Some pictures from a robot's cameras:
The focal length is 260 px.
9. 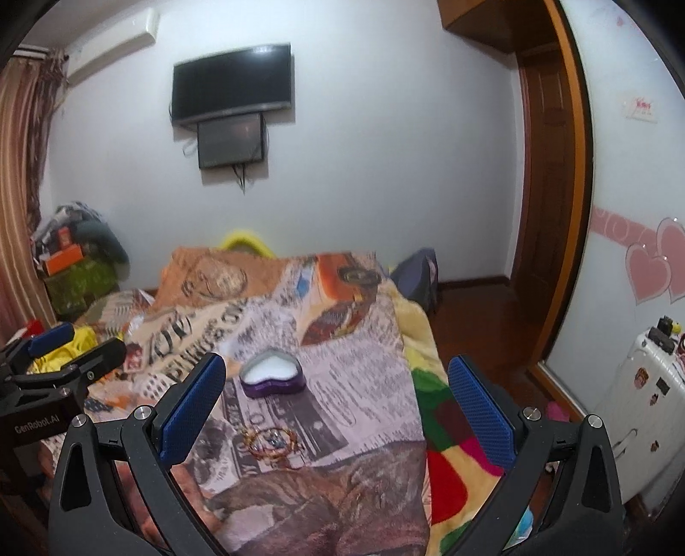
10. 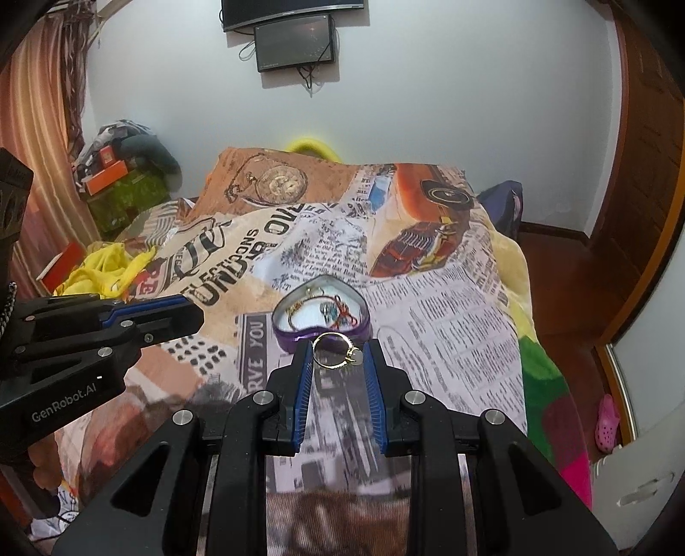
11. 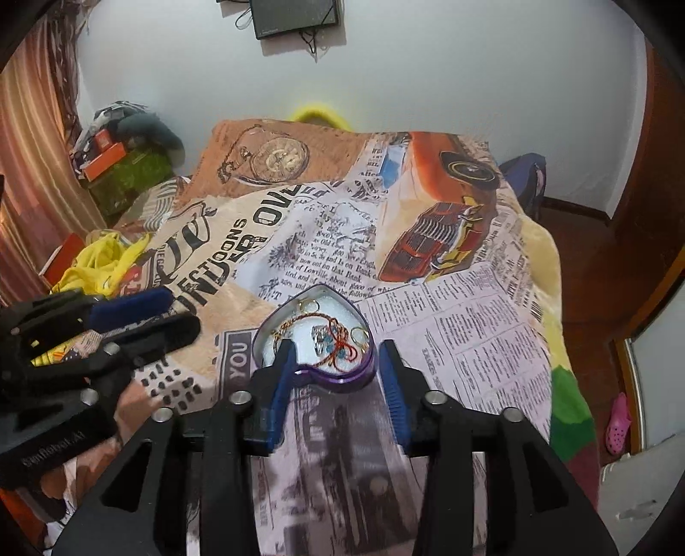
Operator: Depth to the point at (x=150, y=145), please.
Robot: 115.3 centimeters
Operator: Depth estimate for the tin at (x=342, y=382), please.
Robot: 18.6 centimeters
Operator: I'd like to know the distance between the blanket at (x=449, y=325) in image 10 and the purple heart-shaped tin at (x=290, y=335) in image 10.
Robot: 16.9 centimeters
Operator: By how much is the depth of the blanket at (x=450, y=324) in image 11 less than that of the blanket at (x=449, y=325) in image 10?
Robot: 4.1 centimeters
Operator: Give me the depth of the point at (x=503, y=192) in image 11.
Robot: 41.8 centimeters
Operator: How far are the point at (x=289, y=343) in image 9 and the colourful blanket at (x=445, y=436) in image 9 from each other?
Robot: 32.9 centimeters
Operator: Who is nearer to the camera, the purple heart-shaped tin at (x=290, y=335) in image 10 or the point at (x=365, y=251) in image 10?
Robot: the purple heart-shaped tin at (x=290, y=335) in image 10
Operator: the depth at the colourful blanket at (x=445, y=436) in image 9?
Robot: 27.7 centimeters
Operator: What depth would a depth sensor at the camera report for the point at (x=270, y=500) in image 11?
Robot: 13.7 centimeters
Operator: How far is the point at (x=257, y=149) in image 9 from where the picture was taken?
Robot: 127.7 centimeters
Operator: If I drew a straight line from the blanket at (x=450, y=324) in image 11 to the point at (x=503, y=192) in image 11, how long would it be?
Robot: 36.5 centimeters
